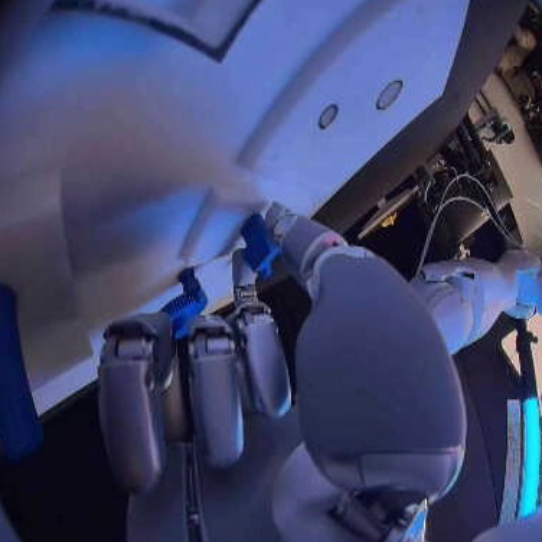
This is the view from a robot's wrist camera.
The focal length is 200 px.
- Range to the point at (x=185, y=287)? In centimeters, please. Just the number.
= 14.2
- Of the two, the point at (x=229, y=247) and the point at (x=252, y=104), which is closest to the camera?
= point at (x=252, y=104)
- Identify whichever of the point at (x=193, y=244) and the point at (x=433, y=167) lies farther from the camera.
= point at (x=433, y=167)
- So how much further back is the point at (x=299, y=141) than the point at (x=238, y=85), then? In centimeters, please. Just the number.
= 4.2
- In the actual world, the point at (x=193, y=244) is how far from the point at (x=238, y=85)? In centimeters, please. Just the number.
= 8.4
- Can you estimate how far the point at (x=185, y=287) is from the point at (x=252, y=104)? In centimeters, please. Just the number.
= 11.3
